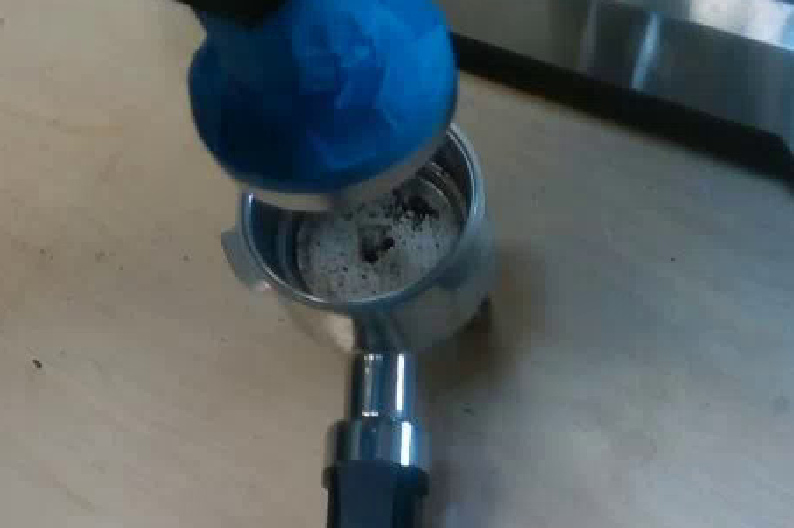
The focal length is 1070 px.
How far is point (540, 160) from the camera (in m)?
0.337
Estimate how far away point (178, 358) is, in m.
0.316
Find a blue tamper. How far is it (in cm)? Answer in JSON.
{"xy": [324, 71], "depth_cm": 18.3}
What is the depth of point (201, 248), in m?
0.334
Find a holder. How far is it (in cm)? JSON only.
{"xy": [366, 481], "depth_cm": 25.2}
